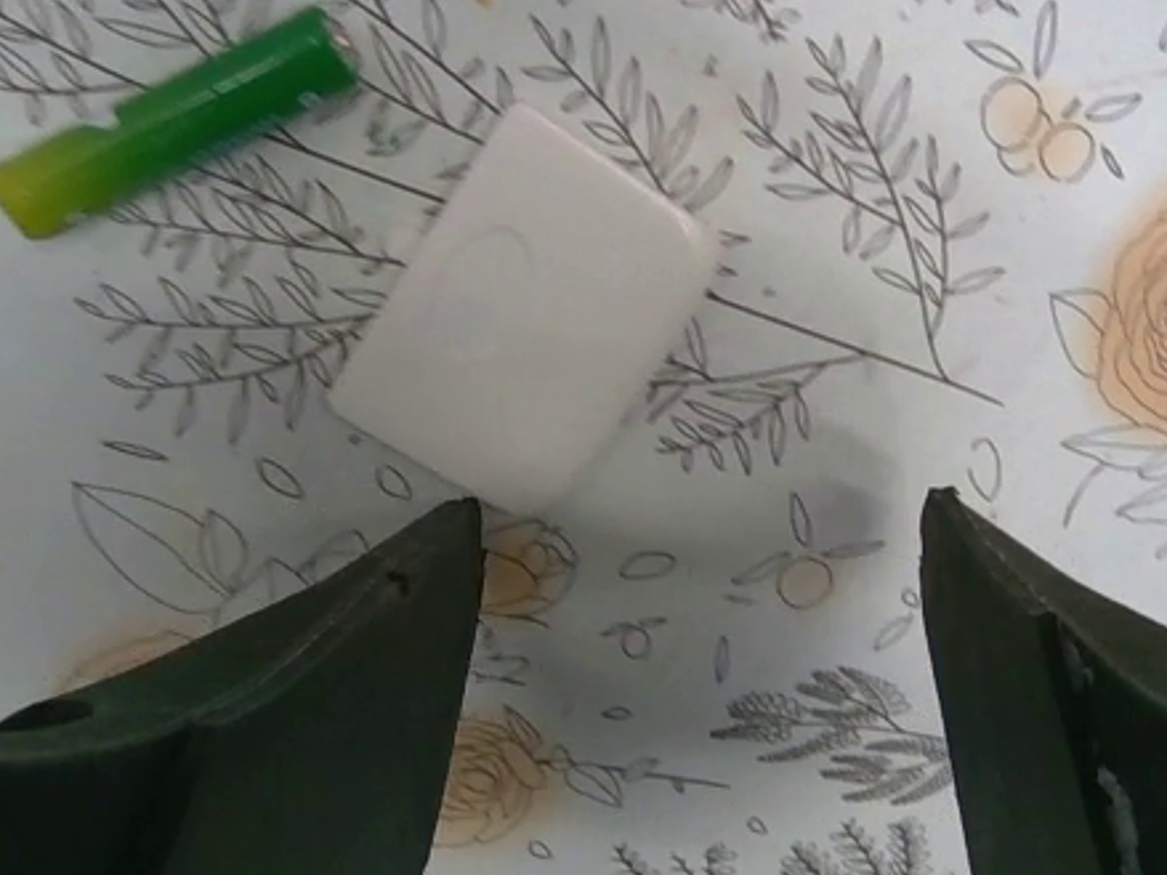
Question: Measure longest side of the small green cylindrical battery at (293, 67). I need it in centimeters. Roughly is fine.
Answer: 4 cm

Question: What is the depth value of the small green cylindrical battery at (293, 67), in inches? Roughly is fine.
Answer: 5 in

